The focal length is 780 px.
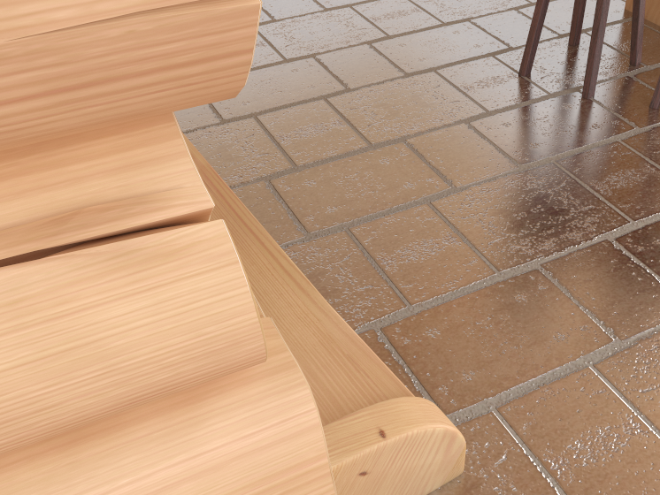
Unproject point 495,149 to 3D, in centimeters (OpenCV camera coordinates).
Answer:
(60, -36, 281)

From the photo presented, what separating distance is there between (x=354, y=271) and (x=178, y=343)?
1615 mm

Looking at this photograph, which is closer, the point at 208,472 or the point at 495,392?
the point at 208,472

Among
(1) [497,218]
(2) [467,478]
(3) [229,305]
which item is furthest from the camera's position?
(1) [497,218]

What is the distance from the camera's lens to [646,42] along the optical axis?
346 cm

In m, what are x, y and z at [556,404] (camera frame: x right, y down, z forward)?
(0.55, 0.38, 1.90)

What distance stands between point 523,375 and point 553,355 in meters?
0.11

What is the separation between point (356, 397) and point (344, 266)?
0.70 metres

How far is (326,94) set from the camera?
3201 mm

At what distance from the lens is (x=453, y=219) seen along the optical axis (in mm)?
2500

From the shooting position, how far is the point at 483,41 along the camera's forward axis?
3533 millimetres

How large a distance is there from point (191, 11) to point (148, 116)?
6.1 inches

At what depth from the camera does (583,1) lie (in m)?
3.31

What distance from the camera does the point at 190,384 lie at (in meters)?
0.77

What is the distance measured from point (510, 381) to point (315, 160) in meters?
1.18

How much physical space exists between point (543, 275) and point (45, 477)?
1738 mm

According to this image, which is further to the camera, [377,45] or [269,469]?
[377,45]

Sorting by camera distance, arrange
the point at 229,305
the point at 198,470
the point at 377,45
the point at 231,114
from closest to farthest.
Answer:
the point at 229,305
the point at 198,470
the point at 231,114
the point at 377,45

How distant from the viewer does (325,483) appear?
889mm

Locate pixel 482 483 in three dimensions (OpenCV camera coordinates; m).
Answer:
(0.34, 0.53, 1.74)

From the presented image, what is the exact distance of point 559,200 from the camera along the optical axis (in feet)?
8.39

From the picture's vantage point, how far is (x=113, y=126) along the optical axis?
28.2 inches

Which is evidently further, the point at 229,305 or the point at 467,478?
the point at 467,478
